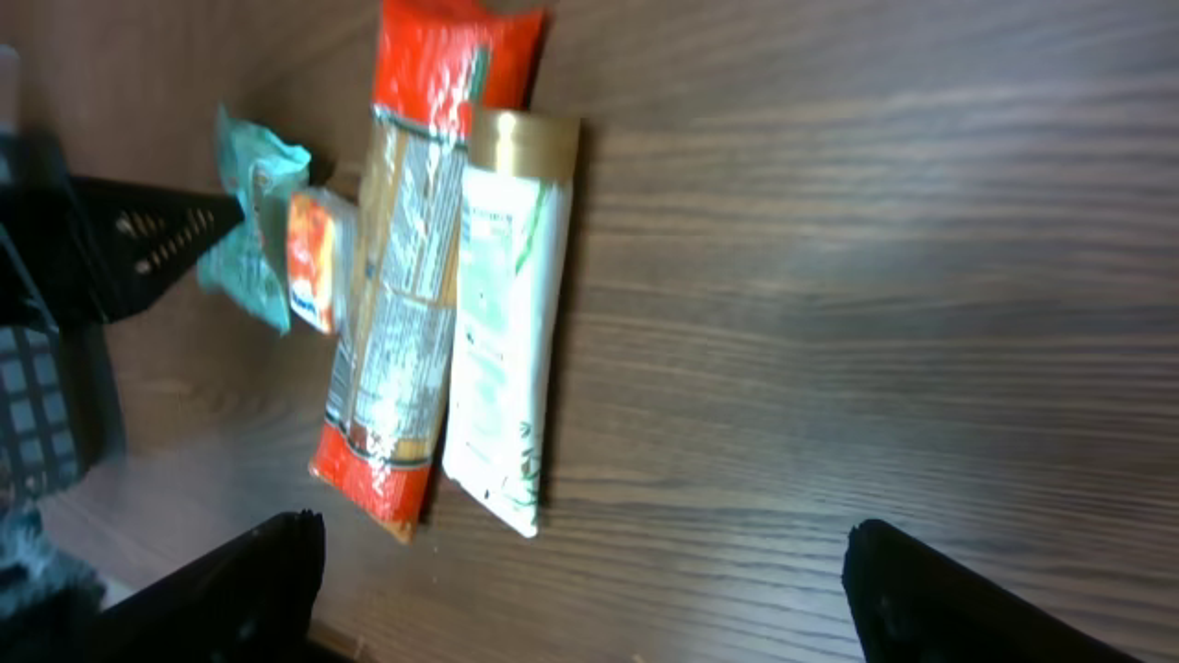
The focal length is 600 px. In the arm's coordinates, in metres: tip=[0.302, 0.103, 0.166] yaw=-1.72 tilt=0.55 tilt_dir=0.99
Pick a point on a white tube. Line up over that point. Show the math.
White tube: pixel (518, 177)
Spot straight below the gripper: (797, 337)
Gap right in the image ≈ -0.111 m
Gap up in the image ≈ 0.063 m
Image right, in the arm's axes = (cos(yaw), sin(yaw)) = (cos(-1.72), sin(-1.72)) = (-0.149, -0.989)
Image up, in the arm's axes = (-sin(yaw), cos(yaw)) = (0.989, -0.149)
Move = gap right × image right + gap up × image up = -0.111 × (-0.149, -0.989) + 0.063 × (0.989, -0.149) = (0.079, 0.100) m
Target = tip + move = (0.302, 0.103) + (0.079, 0.100) = (0.381, 0.203) m
Distance to move = √(0.079² + 0.100²) = 0.127 m
Lined up before moving (within 0.02 m)? 0.127 ≥ 0.02, so no
